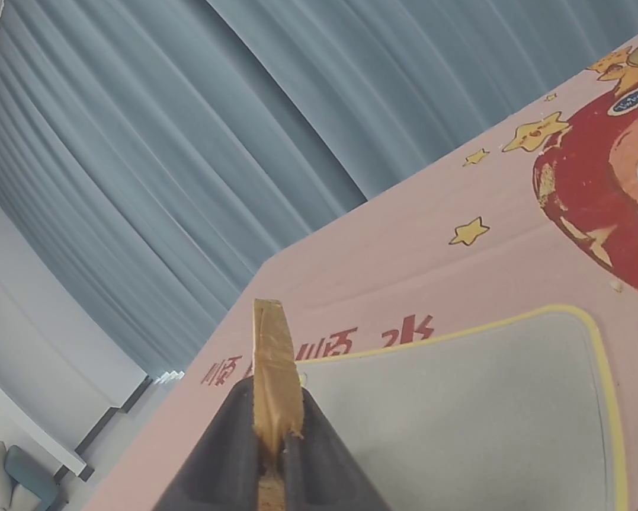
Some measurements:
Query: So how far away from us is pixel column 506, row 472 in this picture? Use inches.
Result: approx. 4.2 in
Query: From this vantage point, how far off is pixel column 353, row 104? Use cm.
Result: approx. 89.3 cm
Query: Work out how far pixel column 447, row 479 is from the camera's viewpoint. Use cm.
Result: approx. 12.0 cm
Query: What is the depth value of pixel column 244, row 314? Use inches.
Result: approx. 18.7 in
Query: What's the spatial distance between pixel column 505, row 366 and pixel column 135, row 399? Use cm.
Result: approx. 359.5 cm
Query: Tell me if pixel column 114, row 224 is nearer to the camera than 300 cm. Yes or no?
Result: yes
